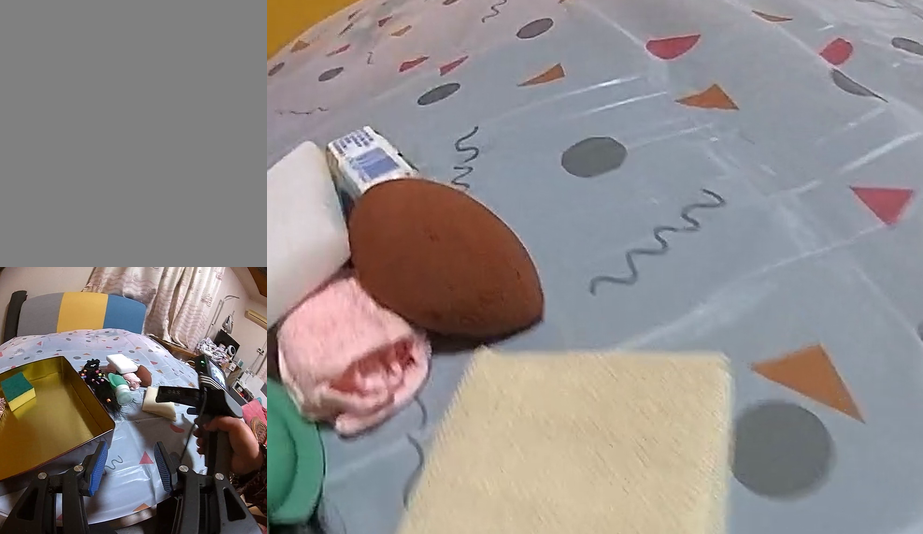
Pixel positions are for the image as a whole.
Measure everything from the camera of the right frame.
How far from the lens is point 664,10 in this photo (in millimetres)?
361

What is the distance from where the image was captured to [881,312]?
0.173m

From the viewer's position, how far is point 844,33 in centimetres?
32.6

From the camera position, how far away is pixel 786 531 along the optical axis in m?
0.128

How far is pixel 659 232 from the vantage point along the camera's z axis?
0.224m

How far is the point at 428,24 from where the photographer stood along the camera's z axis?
528mm

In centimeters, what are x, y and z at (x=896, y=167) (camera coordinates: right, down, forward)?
(12.7, -5.1, 22.5)

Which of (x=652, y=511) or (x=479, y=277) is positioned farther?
(x=479, y=277)

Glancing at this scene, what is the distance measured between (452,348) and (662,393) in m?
0.085

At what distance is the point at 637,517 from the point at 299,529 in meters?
0.114

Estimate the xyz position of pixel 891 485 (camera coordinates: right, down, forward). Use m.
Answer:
(0.079, 0.054, 0.130)

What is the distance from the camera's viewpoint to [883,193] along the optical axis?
0.705 ft

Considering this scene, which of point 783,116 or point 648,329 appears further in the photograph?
point 783,116

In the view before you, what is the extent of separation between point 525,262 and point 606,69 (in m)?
0.193

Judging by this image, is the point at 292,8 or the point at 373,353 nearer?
the point at 373,353

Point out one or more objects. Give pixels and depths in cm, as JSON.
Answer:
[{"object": "pink cloth", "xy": [355, 363], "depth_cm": 16.8}, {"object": "white sponge", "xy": [275, 250], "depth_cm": 18.1}, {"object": "small blue-and-white packet", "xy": [369, 162], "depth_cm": 21.5}, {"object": "brown oval sponge", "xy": [443, 265], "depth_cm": 17.9}]

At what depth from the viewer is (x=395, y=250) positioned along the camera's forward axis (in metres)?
0.178

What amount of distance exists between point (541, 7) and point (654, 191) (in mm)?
283
